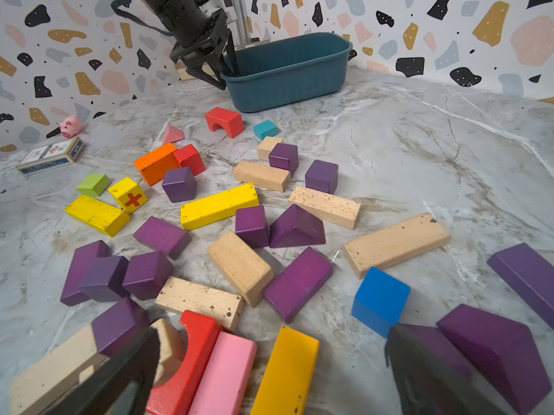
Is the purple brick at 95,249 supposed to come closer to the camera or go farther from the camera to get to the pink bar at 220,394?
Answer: Closer
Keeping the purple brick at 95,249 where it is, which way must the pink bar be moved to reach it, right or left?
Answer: Left
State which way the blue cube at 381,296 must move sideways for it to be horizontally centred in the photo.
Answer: Left
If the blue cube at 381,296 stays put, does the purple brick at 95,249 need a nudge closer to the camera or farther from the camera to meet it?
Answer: Closer
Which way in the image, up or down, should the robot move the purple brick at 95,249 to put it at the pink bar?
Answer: Down
